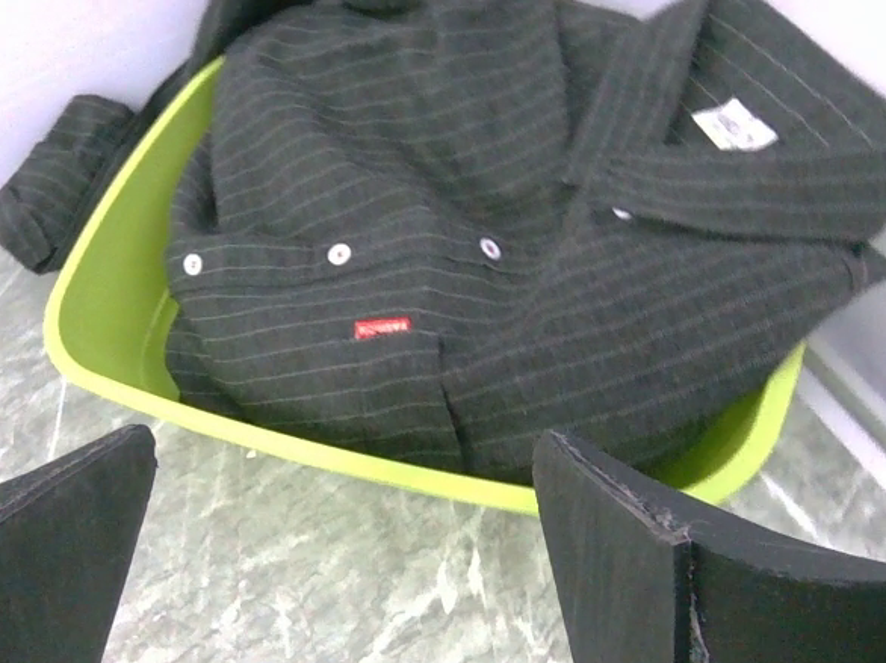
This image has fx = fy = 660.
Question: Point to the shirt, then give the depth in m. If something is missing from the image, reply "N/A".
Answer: <472, 257>, 0.315 meters

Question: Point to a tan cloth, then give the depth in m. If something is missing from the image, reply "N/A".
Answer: N/A

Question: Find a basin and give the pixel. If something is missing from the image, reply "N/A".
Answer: <112, 287>

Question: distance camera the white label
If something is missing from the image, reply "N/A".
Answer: 0.299 meters

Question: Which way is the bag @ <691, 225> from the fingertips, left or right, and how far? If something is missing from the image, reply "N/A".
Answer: N/A

